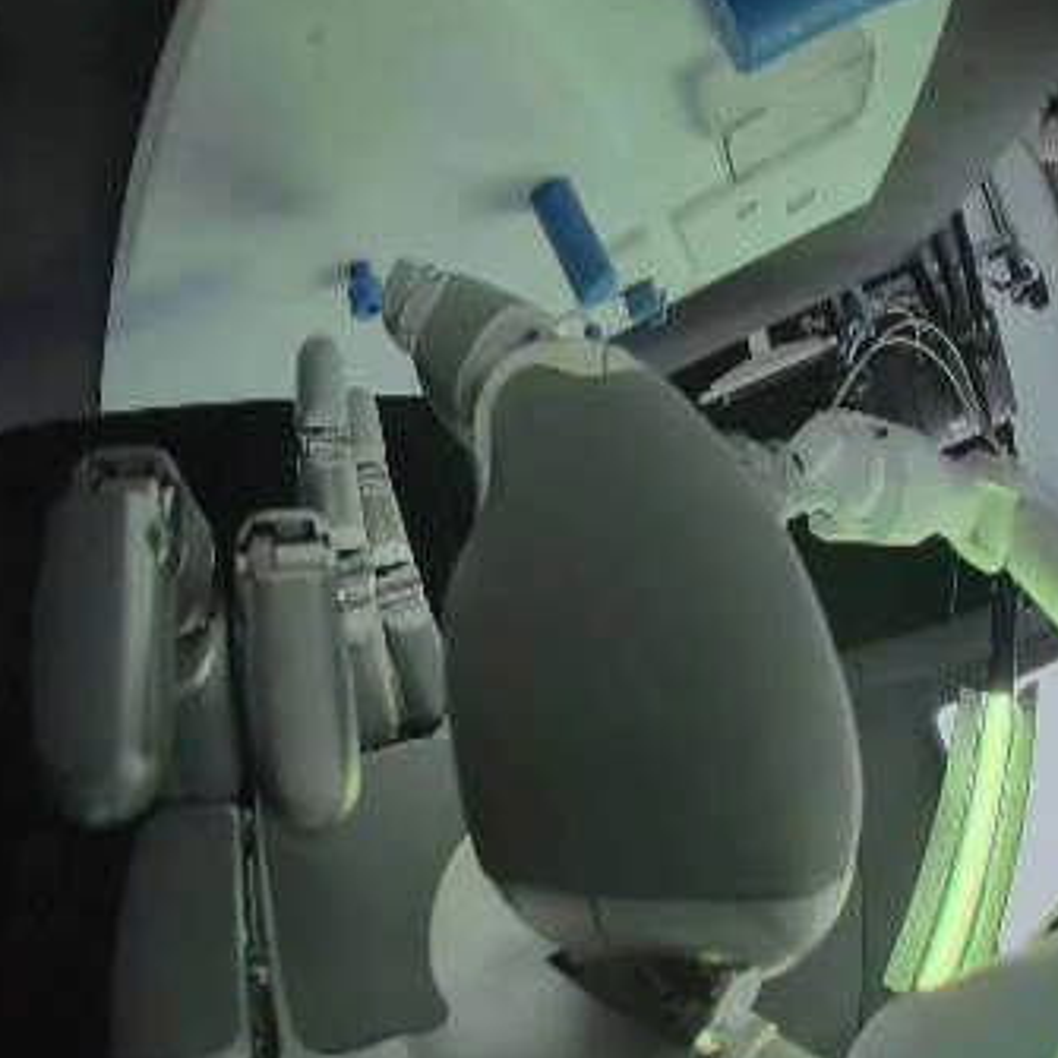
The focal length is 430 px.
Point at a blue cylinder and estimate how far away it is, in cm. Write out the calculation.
Location: (579, 251)
Endpoints: (544, 181), (602, 297)
Size in the image = sqrt((602 - 544)^2 + (297 - 181)^2) = 130 px
Physical size: about 4.1 cm
Depth = focal length * physical size / size in the image = 430 * 4.1 / 130 = 13.6 cm
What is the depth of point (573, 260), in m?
0.132
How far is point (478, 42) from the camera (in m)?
0.087
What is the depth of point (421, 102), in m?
0.099
